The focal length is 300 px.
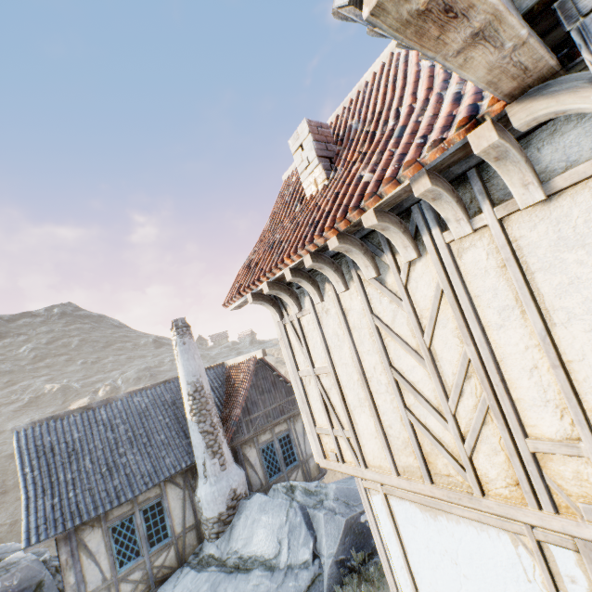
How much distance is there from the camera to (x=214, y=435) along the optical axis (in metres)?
10.3

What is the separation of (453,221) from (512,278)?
2.09 ft

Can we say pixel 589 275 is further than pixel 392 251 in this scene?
No

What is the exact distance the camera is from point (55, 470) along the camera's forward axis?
913 cm

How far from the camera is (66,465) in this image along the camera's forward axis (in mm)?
9369

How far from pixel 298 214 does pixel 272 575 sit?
8965mm

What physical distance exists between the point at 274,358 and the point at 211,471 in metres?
51.3

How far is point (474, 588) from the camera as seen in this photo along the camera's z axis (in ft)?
11.9

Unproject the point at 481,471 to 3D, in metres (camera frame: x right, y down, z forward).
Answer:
(1.71, 1.62, 2.73)

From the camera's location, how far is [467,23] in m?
1.12

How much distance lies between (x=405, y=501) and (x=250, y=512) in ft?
23.1

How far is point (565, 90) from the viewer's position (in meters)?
1.55

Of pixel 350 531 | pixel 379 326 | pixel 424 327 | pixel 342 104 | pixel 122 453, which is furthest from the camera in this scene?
pixel 122 453

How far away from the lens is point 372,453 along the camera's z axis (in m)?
3.81

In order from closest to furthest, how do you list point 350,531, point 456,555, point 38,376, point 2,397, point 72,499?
point 456,555, point 350,531, point 72,499, point 2,397, point 38,376

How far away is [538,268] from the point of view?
2.16 m

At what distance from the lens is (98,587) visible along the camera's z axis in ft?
27.5

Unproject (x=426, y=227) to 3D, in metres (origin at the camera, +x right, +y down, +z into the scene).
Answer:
(1.20, -0.63, 2.73)

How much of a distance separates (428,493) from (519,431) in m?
1.33

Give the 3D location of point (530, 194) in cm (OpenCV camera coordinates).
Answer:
(162, -70, 205)

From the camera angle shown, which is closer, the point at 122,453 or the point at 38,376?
the point at 122,453

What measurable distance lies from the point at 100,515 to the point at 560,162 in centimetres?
1271

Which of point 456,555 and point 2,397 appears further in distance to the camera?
point 2,397
